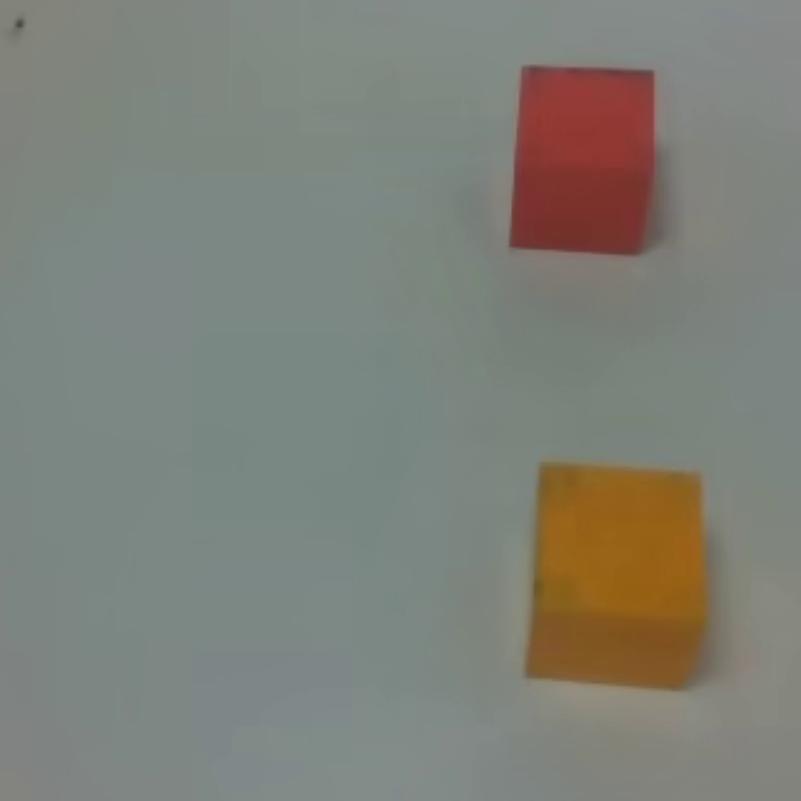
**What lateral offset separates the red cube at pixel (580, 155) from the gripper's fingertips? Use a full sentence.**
The side offset from the fingertips to the red cube at pixel (580, 155) works out to 7.2 cm right.

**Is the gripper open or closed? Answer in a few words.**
No gripper is visible

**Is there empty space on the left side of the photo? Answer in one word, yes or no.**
Yes

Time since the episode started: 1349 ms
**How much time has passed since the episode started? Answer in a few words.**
1349 ms

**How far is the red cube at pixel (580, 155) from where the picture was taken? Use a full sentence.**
The camera is separated from the red cube at pixel (580, 155) by 43.8 cm.

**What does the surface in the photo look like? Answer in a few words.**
A plain, smooth greyish surface

